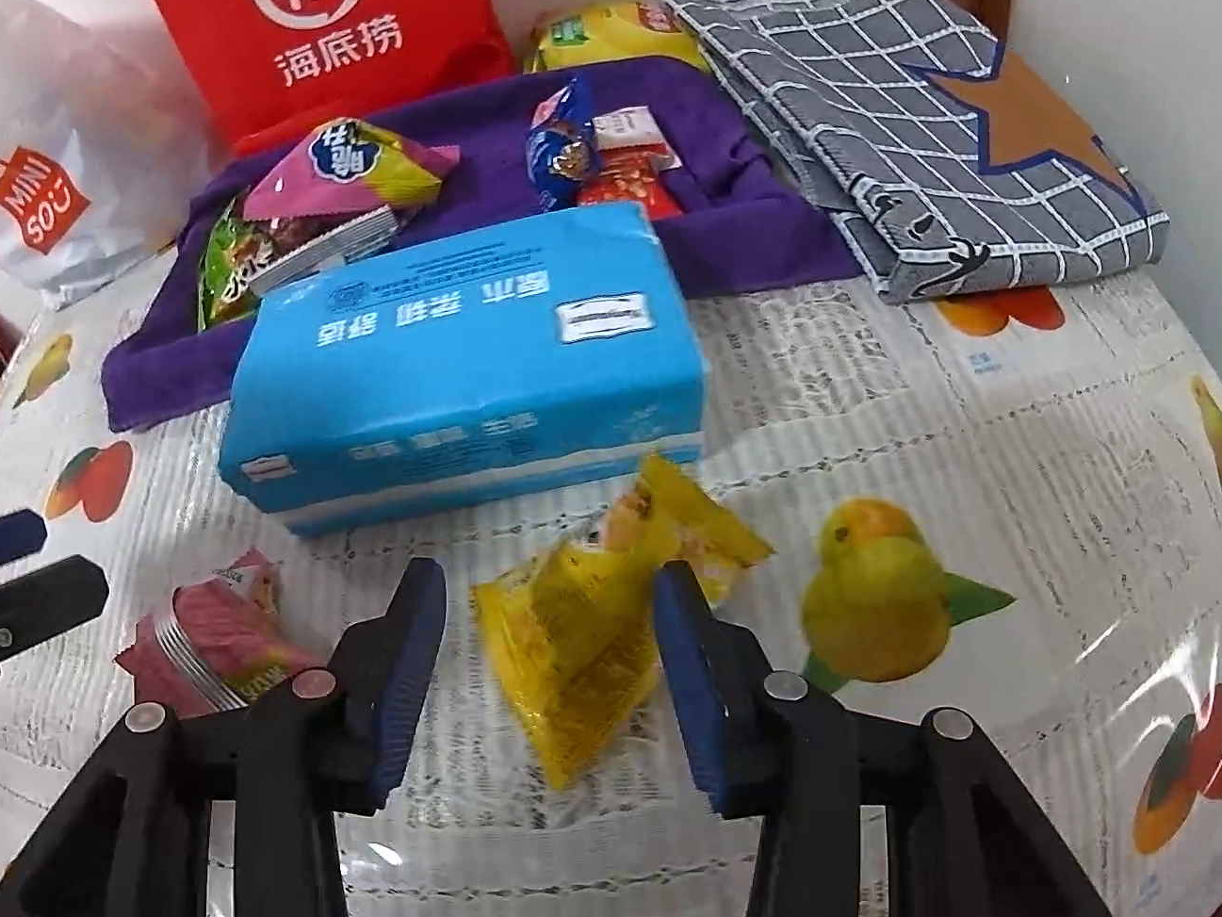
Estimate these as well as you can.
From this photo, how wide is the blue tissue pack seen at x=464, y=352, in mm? 93 millimetres
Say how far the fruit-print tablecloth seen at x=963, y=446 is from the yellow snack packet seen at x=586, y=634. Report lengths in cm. 15.9 centimetres
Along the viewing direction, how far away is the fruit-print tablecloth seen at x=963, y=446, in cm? 17.9 centimetres
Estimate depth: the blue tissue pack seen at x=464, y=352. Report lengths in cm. 16.6 centimetres
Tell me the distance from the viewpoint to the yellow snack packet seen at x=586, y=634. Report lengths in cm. 13.8 centimetres
